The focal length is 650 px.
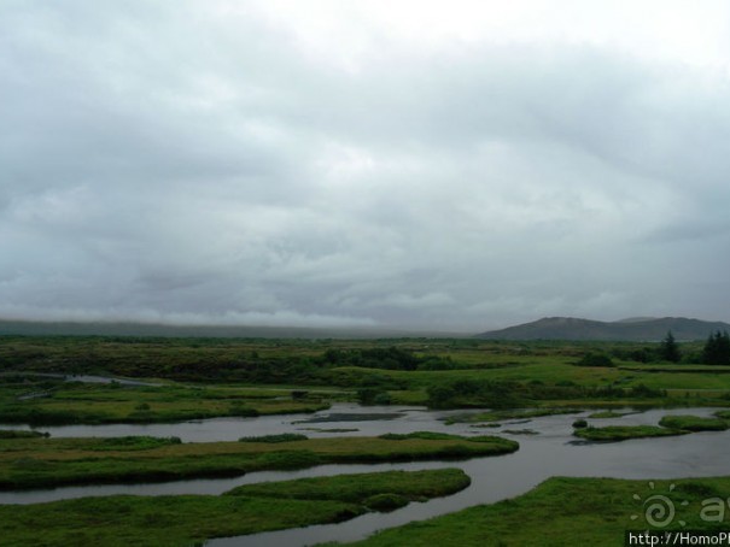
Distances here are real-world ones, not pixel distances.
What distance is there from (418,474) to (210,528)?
1629 centimetres

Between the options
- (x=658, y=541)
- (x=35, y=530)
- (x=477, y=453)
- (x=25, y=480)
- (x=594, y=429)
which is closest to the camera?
(x=658, y=541)

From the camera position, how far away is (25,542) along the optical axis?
29632 mm

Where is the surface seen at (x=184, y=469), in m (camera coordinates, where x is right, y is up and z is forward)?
(-12.72, -13.82, 45.96)

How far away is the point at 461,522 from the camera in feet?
103

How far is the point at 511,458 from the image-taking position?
169 ft

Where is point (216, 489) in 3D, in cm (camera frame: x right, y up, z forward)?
(-945, -1384, 4163)

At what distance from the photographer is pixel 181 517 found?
3378cm

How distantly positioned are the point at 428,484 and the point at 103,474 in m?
22.0

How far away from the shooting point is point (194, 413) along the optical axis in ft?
262

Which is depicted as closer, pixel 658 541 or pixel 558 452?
pixel 658 541

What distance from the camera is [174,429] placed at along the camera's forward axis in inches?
2728

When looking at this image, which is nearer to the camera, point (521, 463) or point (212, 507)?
point (212, 507)

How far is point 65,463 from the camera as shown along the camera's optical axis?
47.1m

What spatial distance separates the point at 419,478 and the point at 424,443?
42.2ft

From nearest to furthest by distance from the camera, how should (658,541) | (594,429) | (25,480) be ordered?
(658,541)
(25,480)
(594,429)

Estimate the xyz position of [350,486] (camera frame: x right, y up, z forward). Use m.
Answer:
(-0.88, -13.15, 40.07)

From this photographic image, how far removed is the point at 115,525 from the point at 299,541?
364 inches

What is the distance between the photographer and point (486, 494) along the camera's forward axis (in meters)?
40.0

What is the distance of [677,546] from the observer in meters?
26.1

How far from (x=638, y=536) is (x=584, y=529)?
8.95 ft

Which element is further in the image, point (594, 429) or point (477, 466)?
point (594, 429)

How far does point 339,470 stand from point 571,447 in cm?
2139
